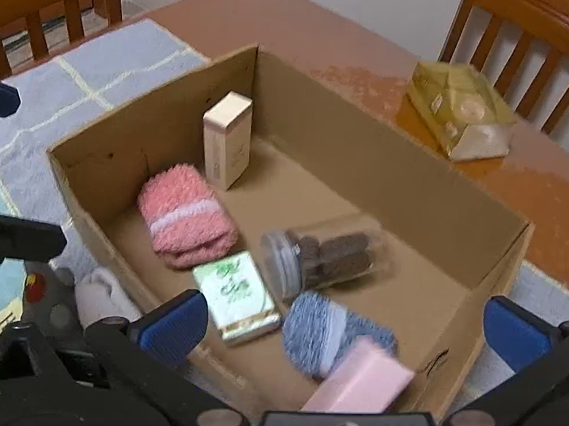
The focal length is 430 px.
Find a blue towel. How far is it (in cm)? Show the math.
Pixel: (331, 338)
Edge pixels: (317, 381), (353, 311)
Apparent span = sqrt((353 - 317)^2 + (381 - 311)^2) = 79 px
Real span ≈ 5.6 cm
Distance from the camera = focal length * real span / apparent span = 430 * 5.6 / 79 = 30.5 cm
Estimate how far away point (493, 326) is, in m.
0.123
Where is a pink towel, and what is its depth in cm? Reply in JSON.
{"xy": [187, 215], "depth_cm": 32.3}
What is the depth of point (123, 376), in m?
0.066
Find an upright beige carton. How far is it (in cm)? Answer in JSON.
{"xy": [228, 137], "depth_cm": 34.5}
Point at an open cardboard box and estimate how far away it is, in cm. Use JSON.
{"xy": [305, 79], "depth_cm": 36.0}
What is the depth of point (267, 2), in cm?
66.4
